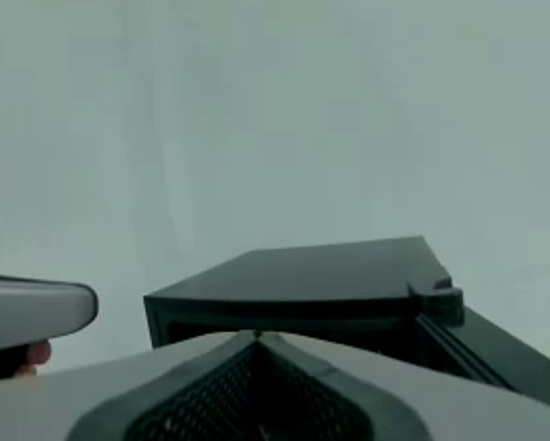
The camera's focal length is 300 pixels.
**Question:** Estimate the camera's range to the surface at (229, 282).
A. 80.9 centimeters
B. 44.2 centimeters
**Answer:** B

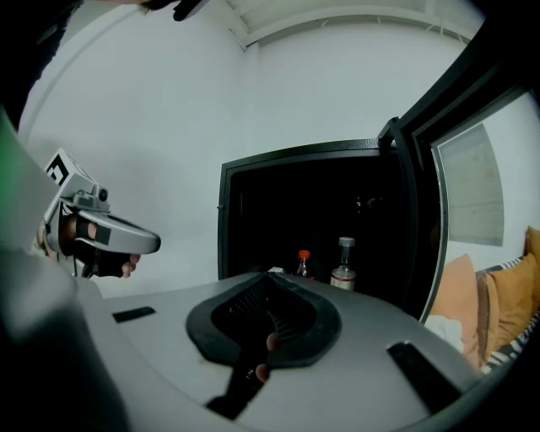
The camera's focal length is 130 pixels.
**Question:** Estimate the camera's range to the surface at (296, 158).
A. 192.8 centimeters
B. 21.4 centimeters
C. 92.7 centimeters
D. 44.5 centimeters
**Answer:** B

